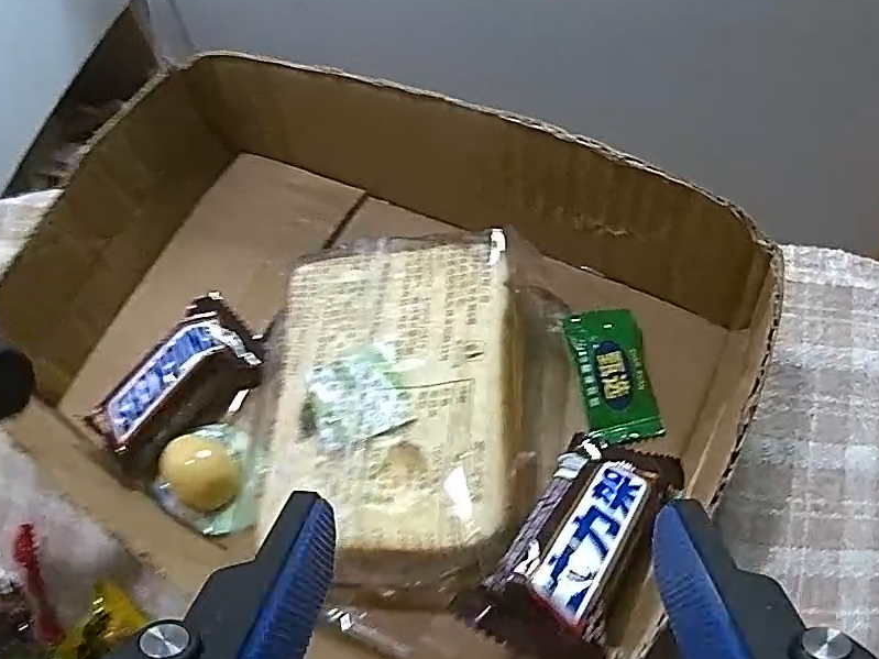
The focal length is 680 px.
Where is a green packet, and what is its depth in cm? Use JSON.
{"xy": [612, 380], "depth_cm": 22.2}
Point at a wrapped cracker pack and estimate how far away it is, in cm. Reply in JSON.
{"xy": [408, 391], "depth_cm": 19.9}
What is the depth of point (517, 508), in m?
0.18
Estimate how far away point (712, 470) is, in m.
0.17
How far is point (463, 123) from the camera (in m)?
0.22
